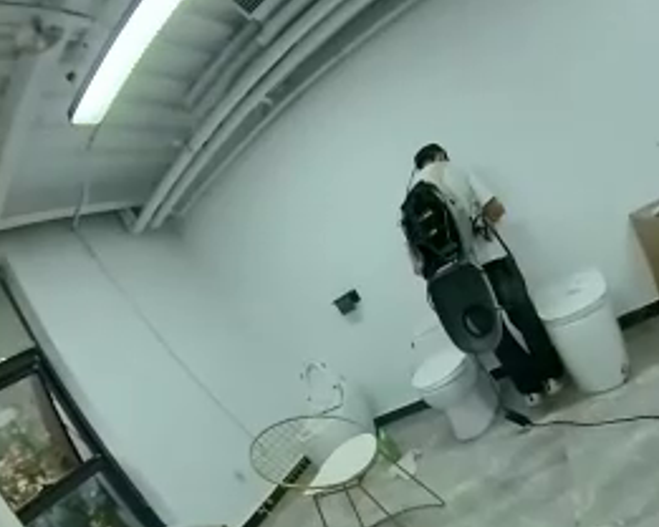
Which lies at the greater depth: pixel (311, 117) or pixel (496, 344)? pixel (311, 117)
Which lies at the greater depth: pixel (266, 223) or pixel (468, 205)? pixel (266, 223)
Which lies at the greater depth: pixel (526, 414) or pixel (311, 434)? pixel (311, 434)
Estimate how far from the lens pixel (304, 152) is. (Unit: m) 2.91
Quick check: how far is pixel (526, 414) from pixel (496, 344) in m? 0.49
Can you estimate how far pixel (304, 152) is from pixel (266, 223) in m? 0.62
